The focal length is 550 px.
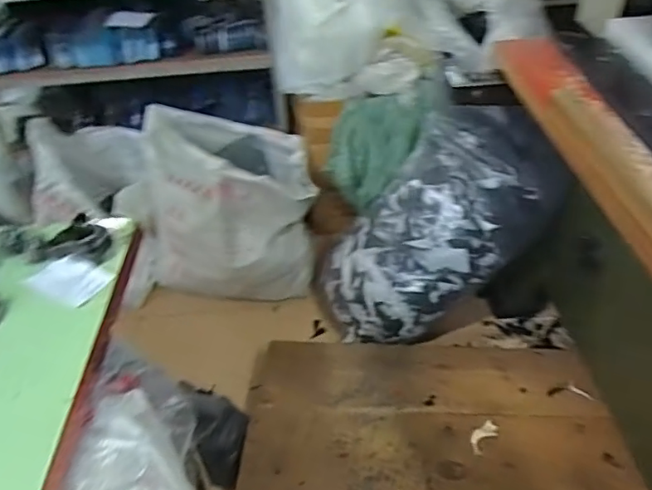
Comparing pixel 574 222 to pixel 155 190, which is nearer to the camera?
pixel 574 222

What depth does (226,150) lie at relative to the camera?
6.844ft

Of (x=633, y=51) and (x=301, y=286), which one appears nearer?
(x=633, y=51)

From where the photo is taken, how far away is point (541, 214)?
59.60 inches

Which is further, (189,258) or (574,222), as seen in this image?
(189,258)

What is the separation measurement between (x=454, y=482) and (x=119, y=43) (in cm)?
172.4

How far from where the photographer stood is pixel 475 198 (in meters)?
1.520

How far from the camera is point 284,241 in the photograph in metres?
1.952

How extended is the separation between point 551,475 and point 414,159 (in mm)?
952

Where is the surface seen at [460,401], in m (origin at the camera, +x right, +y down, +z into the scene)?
(0.373, 0.433, 1.520)

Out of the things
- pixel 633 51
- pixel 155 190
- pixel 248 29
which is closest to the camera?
pixel 633 51

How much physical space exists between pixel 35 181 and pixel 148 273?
44.8 centimetres

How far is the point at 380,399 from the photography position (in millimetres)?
1526

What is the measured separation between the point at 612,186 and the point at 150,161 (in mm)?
1539

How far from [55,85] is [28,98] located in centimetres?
31.3

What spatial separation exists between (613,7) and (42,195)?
1619 mm

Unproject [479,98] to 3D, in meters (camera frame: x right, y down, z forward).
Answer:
(0.309, -0.296, 1.109)

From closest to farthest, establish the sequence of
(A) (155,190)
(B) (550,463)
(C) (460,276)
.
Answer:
(B) (550,463) < (C) (460,276) < (A) (155,190)

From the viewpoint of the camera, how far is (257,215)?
73.40 inches

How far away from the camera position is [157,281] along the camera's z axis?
182.5cm

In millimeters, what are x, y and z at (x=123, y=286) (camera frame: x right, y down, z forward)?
(-402, 81, 1089)

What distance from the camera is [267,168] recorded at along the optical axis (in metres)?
2.024

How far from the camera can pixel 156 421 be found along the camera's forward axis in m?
0.960
